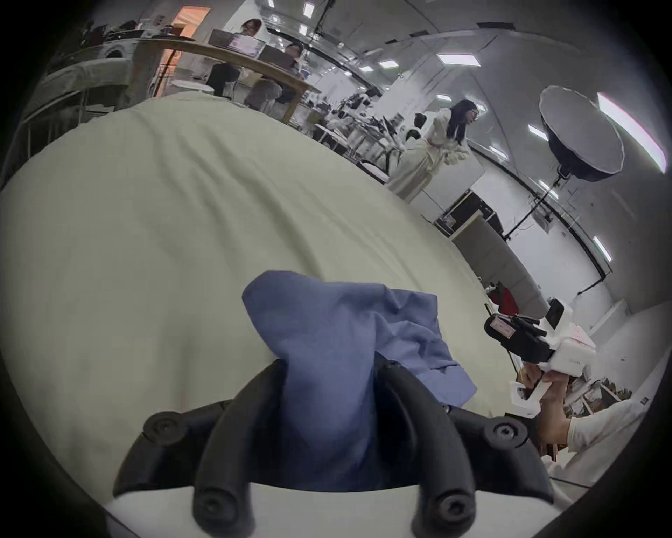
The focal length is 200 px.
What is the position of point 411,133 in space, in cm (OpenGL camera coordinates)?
(111.9, 203.5, -240.8)

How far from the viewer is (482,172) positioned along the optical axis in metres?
2.80

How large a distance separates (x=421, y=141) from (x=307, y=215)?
5.862ft

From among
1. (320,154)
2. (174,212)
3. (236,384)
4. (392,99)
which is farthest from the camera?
(392,99)

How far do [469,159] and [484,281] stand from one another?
277.4cm

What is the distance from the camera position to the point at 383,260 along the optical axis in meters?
0.36

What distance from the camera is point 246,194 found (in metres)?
0.24

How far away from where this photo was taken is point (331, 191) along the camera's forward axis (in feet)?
1.42

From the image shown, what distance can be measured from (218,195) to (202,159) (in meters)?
0.10

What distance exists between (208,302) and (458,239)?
5.832ft

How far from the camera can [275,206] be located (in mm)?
259

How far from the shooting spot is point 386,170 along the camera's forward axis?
9.831ft

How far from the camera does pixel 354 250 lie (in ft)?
1.02

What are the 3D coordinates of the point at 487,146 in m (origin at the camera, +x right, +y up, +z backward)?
(6.244, 5.079, -5.630)

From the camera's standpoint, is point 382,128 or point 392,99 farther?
point 392,99

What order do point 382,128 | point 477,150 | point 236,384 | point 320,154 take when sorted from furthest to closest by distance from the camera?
point 477,150
point 382,128
point 320,154
point 236,384

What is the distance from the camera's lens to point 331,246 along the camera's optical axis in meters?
0.28

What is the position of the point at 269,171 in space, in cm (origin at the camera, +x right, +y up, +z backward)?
(-12.2, 17.9, -32.2)

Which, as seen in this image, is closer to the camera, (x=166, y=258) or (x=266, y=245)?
(x=166, y=258)

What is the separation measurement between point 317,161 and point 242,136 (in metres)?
0.24

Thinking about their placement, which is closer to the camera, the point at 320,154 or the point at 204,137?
the point at 204,137

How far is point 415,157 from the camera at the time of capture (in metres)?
1.50

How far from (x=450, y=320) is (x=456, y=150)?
1772 mm
